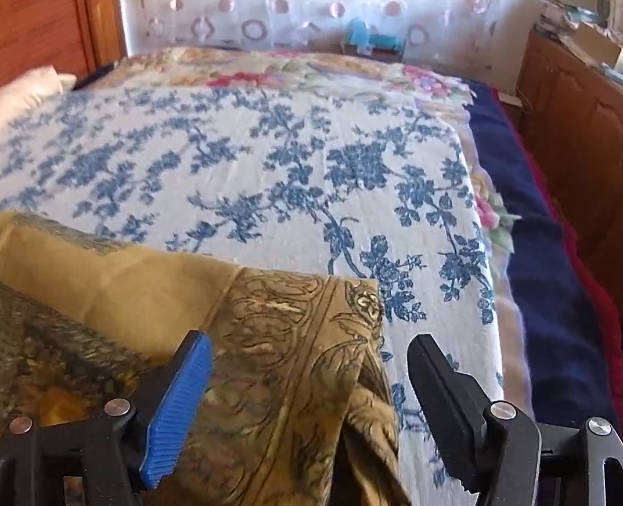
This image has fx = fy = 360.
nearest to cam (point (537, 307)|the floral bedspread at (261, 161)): The floral bedspread at (261, 161)
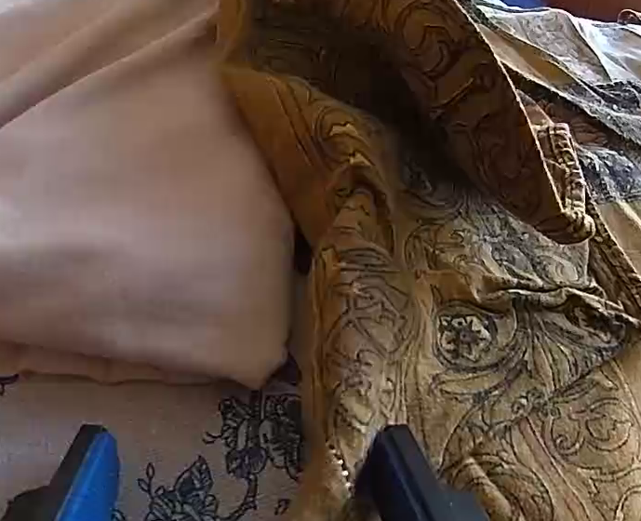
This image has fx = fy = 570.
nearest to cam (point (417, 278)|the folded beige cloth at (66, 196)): The folded beige cloth at (66, 196)
